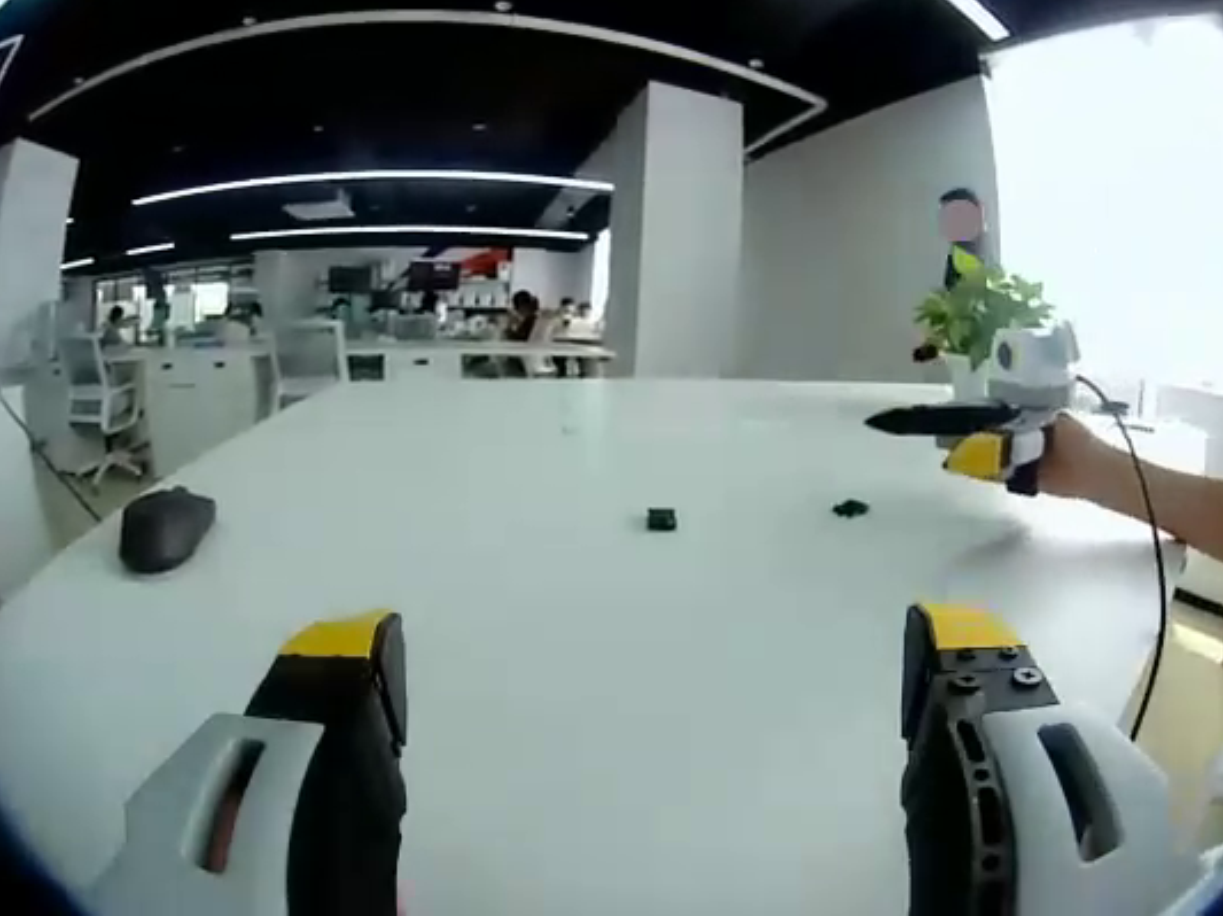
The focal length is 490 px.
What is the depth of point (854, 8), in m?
1.807
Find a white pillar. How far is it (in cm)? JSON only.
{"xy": [671, 157], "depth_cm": 283.3}
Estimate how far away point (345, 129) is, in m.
3.131
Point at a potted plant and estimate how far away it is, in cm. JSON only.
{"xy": [962, 317], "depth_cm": 90.0}
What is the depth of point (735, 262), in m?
3.071
